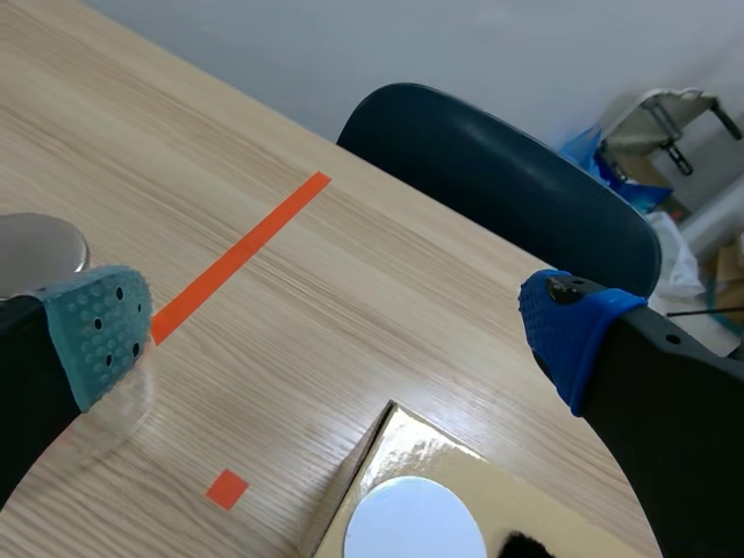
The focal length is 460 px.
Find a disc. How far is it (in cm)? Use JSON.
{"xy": [413, 524], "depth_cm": 21.6}
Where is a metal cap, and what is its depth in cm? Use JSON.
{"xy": [41, 244], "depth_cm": 19.4}
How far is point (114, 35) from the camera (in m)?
0.577
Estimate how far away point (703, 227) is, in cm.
198.7
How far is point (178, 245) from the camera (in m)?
0.404
